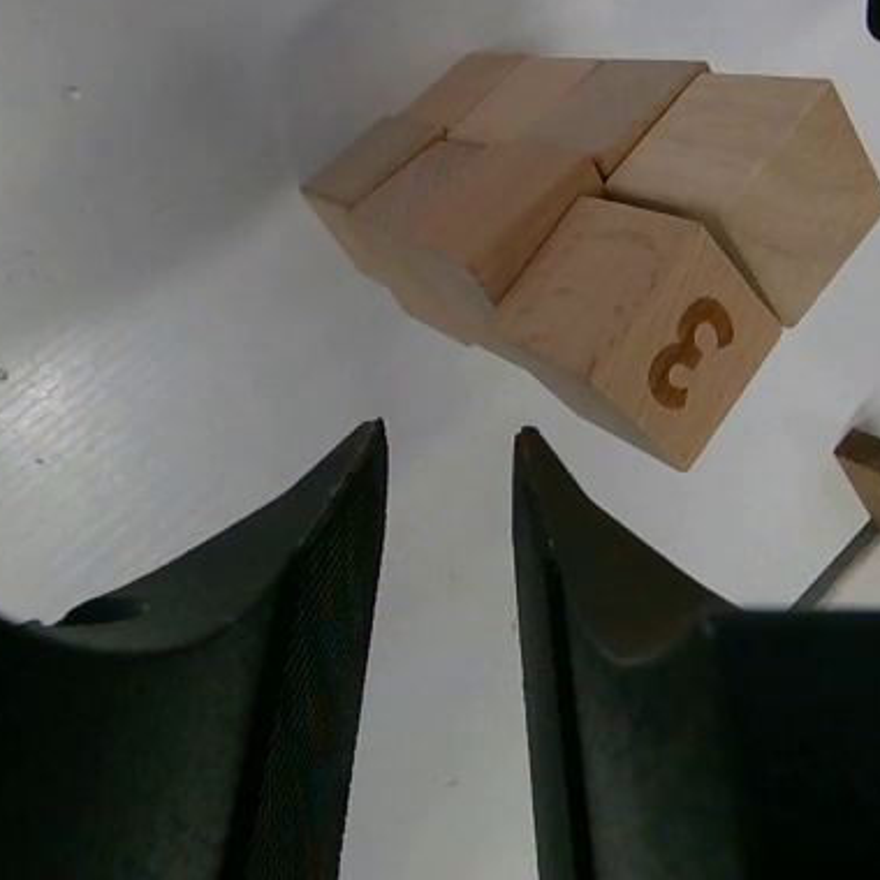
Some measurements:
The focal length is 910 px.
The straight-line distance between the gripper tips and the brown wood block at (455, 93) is 10.4 centimetres.
